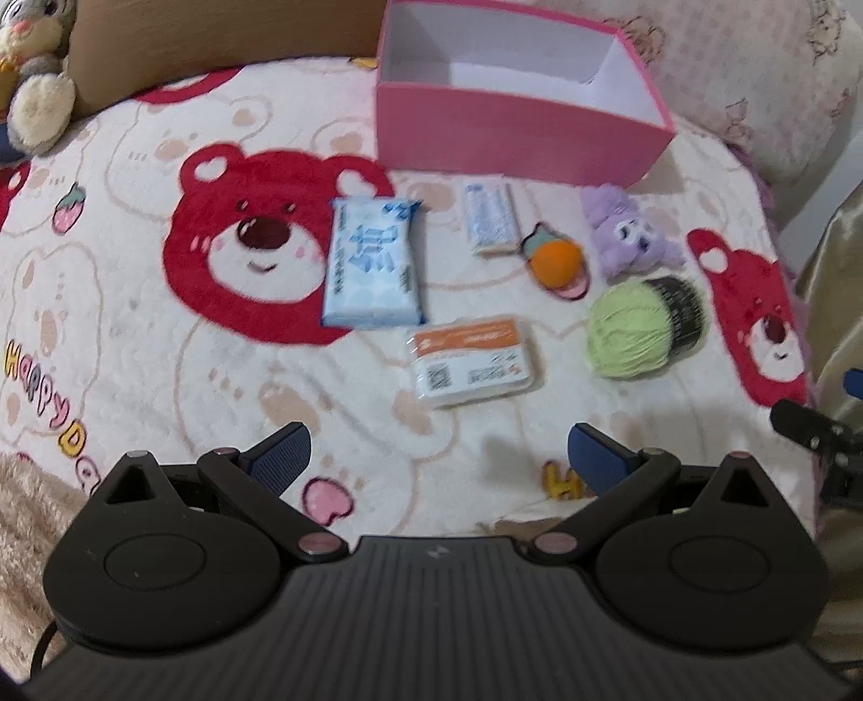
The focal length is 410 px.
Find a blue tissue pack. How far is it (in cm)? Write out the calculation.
Position in the image: (372, 265)
Edge pixels: (328, 262), (414, 262)
Apparent size = 414 - 328 = 86 px
Real size: about 7.1 cm
Distance from the camera = focal length * real size / apparent size = 410 * 7.1 / 86 = 33.8 cm
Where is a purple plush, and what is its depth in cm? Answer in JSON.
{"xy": [629, 238], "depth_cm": 34.3}
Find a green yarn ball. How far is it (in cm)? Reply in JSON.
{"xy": [634, 329], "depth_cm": 28.1}
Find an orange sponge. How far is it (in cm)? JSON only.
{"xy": [559, 262], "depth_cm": 33.2}
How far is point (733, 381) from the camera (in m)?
0.343
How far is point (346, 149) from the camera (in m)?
0.376
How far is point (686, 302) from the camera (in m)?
0.285
